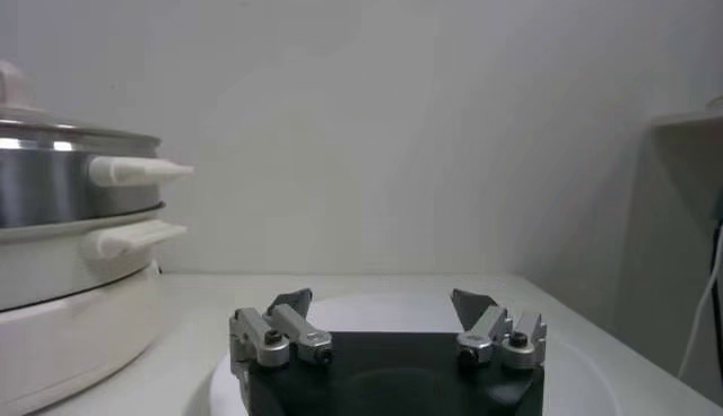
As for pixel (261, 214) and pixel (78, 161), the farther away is pixel (261, 214).
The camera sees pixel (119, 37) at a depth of 62cm.
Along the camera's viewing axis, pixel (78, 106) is 63cm out.
